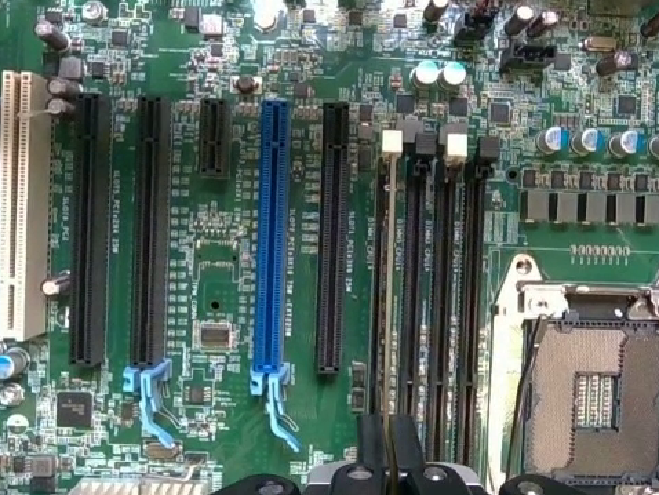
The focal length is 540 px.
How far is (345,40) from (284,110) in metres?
0.036

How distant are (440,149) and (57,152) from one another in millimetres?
133

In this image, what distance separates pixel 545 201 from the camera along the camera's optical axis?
0.187 metres

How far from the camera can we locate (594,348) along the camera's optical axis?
19.3 centimetres

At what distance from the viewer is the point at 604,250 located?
0.631 feet

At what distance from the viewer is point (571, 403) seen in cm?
19.3

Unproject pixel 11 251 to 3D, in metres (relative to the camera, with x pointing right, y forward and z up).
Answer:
(-0.102, 0.177, -0.001)

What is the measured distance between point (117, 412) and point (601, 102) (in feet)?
0.671

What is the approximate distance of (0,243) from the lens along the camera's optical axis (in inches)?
6.90

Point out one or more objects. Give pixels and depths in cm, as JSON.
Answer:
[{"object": "white latch", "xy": [390, 142], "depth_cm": 17.1}, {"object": "ram", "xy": [385, 275], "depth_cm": 18.9}, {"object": "motherboard", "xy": [222, 275], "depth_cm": 19.2}]

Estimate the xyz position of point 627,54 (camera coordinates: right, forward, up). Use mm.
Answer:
(102, 179, 66)

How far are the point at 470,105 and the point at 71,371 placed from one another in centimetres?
16.9

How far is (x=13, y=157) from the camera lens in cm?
17.5

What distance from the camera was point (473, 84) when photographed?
0.190 m

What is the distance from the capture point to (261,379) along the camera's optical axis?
0.178 m
